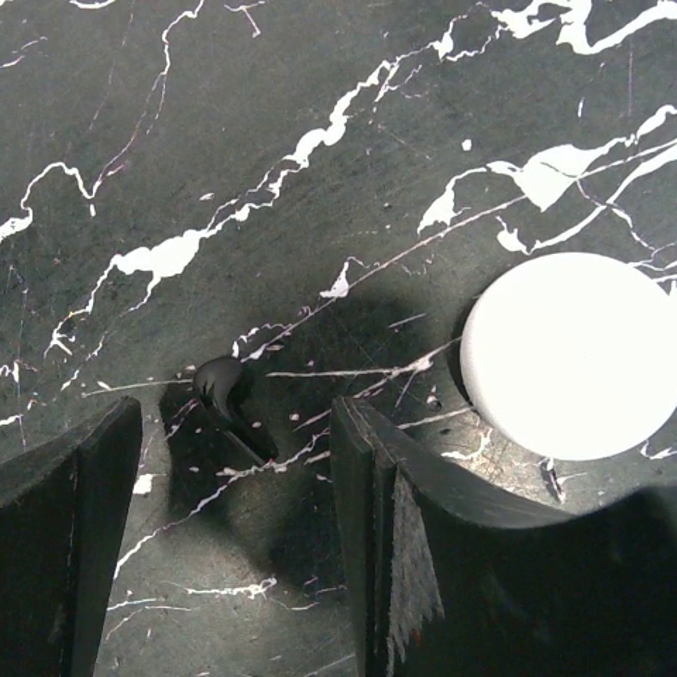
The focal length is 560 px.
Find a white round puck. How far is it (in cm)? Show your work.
Position in the image: (576, 346)
Edge pixels: (576, 253), (576, 459)
Apparent span = 459 - 253 = 206 px
Physical span ≈ 4.8 cm
Distance = focal length * physical span / apparent span = 560 * 4.8 / 206 = 13.0 cm
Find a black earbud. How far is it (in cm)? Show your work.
Position in the image: (222, 384)
Edge pixels: (211, 362), (262, 464)
Apparent span = sqrt((262 - 211)^2 + (464 - 362)^2) = 114 px
Physical span ≈ 3.3 cm
Distance = focal length * physical span / apparent span = 560 * 3.3 / 114 = 16.2 cm
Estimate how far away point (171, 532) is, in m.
0.165
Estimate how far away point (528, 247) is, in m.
0.146
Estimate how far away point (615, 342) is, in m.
0.127
